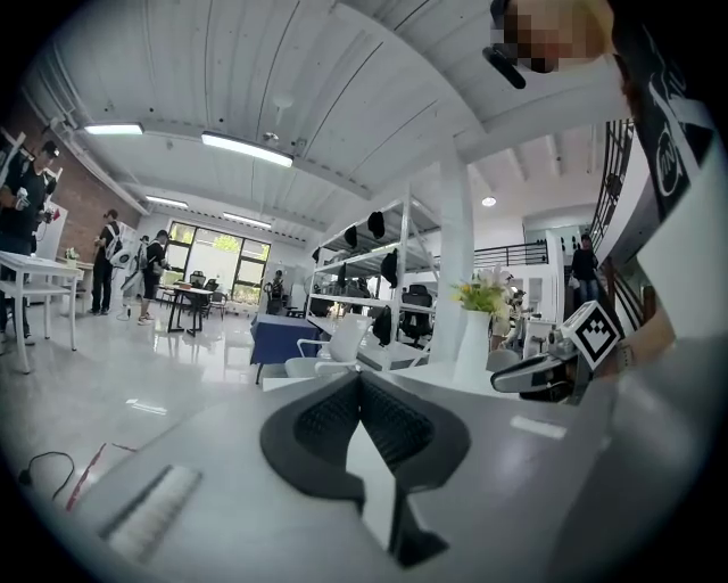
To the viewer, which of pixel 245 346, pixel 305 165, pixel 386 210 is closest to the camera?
pixel 386 210

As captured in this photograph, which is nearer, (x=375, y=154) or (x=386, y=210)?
(x=386, y=210)

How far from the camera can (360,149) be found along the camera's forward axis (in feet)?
6.378

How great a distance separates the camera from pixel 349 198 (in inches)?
124.99

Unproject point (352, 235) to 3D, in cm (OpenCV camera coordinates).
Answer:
(-10.3, -60.1, 183.8)

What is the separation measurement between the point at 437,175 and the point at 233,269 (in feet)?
17.469

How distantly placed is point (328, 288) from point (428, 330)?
1791mm

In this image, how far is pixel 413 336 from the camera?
2.819 metres

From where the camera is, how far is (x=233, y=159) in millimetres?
2061

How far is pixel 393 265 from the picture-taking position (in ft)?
4.002

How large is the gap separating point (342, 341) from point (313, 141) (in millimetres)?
2500

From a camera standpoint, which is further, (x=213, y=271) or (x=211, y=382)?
(x=213, y=271)

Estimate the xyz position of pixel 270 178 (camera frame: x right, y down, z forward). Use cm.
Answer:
(-168.5, -206.1, 262.7)

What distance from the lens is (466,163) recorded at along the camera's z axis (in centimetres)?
151.7

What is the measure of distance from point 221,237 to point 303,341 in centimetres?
477.7

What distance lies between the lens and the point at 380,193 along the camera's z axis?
2.603 metres

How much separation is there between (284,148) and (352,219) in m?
1.790

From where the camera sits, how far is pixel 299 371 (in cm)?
119.3

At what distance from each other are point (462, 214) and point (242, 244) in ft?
17.260

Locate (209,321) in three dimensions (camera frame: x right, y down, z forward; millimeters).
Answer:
(-3571, 759, 3237)

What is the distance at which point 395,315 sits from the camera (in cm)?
115.4

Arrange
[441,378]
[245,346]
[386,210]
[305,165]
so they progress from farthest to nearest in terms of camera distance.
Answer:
[245,346] > [305,165] > [386,210] > [441,378]
